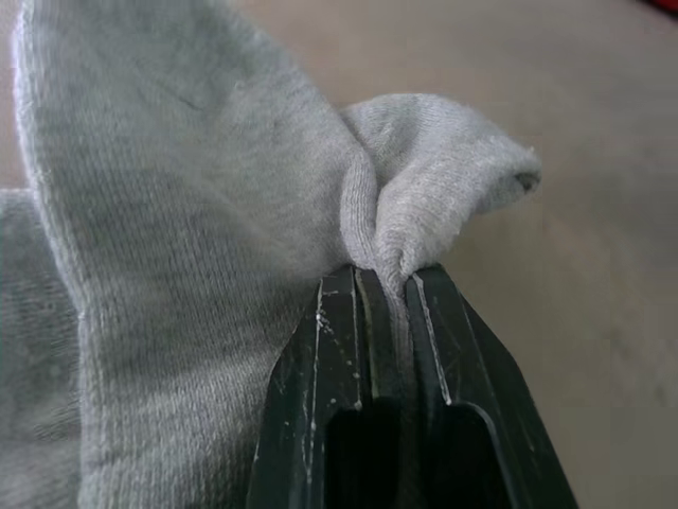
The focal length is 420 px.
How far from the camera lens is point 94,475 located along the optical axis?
0.195 ft

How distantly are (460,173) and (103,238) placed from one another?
0.071 m

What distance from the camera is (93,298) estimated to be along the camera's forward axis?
7.0 cm

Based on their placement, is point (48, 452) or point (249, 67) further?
point (249, 67)

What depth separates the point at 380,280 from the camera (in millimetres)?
82

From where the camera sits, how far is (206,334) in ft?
0.243

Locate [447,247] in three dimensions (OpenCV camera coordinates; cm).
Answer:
(2.1, -0.1, 8.3)

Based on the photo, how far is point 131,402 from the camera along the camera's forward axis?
6.5 centimetres

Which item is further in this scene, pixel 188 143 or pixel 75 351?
pixel 188 143

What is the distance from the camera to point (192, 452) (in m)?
0.063

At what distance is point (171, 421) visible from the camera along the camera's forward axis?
0.065m

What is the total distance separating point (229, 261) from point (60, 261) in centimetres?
2.9

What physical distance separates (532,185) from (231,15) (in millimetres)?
100

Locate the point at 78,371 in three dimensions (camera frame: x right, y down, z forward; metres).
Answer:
(-0.043, 0.019, 0.068)

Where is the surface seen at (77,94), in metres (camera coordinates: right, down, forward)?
(-0.053, -0.032, 0.083)

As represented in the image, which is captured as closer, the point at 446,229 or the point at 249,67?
the point at 446,229

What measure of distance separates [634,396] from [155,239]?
115 millimetres

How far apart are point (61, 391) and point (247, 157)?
6.8 cm

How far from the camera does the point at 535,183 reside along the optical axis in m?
0.098

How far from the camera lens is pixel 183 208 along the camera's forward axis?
8.2 cm

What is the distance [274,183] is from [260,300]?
3.7cm
